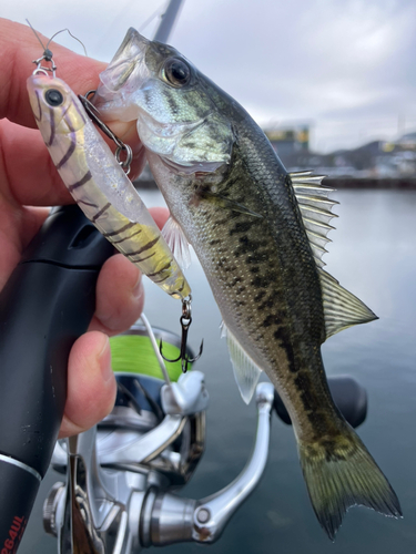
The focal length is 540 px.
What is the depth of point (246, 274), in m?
0.160
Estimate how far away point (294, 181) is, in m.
0.169
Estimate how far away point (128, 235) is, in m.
0.129
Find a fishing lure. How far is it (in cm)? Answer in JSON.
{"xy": [99, 178], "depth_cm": 12.4}
